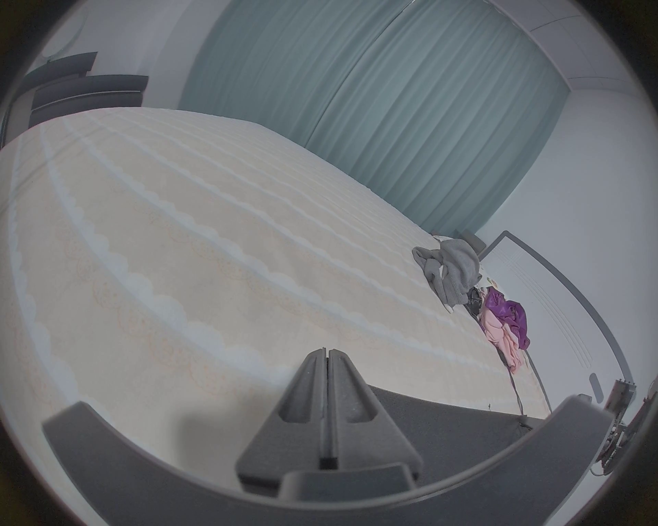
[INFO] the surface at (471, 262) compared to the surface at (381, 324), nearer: The surface at (381, 324).
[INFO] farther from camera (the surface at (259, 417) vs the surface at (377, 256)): The surface at (377, 256).
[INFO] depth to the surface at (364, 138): 1.183 m.
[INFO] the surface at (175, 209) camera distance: 0.139 m.
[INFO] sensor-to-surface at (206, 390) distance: 0.070 m.
